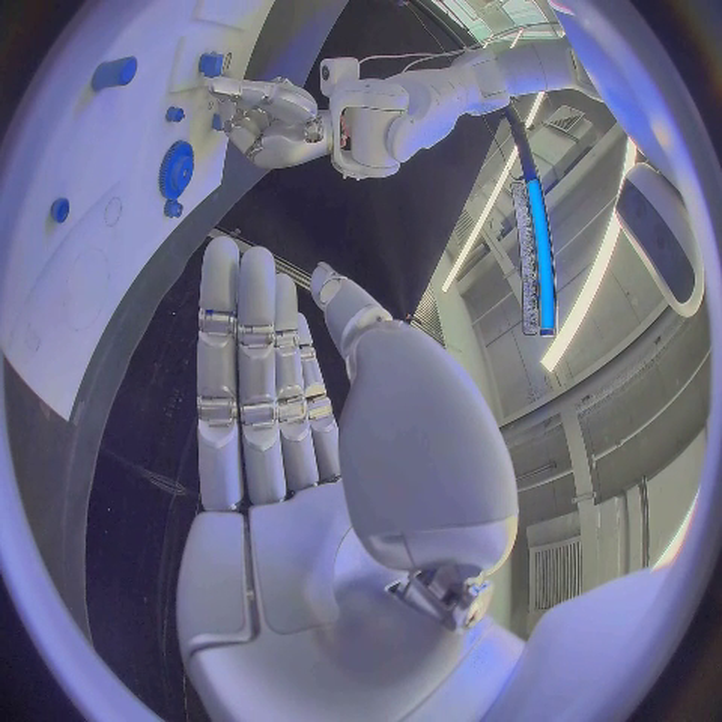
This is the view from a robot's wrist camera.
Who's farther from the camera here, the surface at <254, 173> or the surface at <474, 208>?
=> The surface at <474, 208>
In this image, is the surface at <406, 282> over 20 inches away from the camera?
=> Yes
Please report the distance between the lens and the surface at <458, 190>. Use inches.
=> 41.7 inches
